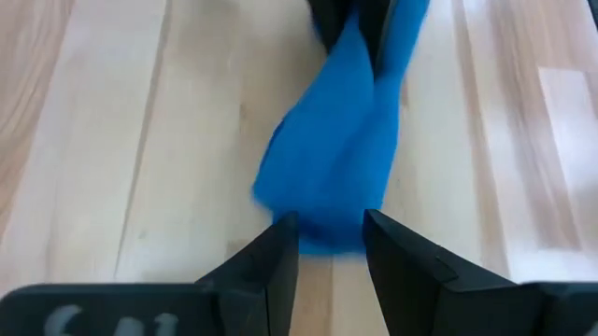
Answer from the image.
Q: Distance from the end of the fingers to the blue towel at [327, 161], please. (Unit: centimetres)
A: 2.6 centimetres.
